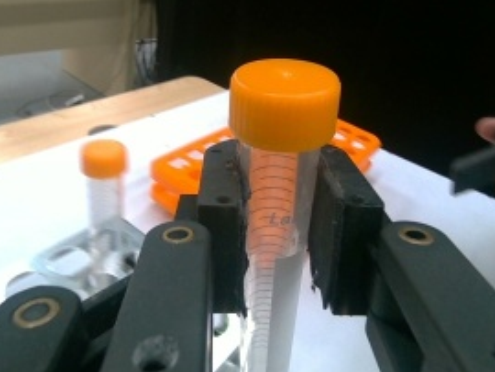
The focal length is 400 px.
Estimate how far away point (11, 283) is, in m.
0.262
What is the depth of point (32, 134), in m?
0.452
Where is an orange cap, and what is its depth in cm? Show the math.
Pixel: (285, 105)
Edges: (230, 106), (338, 106)
Size in pixels = 338 - 230 = 108 px
Actual size ≈ 2.3 cm
Depth = focal length · actual size / size in pixels = 400 · 2.3 / 108 = 8.5 cm
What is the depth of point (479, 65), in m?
0.930
